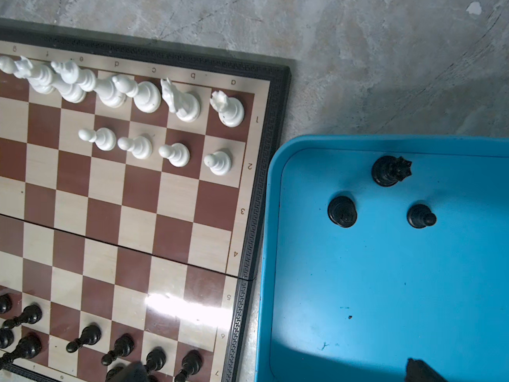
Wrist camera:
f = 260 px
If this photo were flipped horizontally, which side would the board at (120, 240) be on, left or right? right
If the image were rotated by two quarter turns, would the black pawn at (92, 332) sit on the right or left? right
